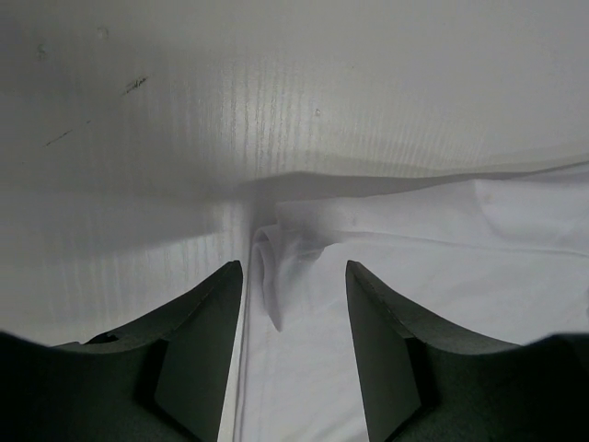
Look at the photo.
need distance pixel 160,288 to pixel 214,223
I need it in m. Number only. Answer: 0.039
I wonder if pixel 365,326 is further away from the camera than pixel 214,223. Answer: No
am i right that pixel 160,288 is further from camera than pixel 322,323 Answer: No
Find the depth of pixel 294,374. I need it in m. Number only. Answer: 0.220
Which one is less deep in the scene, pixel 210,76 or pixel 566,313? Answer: pixel 210,76
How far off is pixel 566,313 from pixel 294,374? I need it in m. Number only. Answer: 0.282
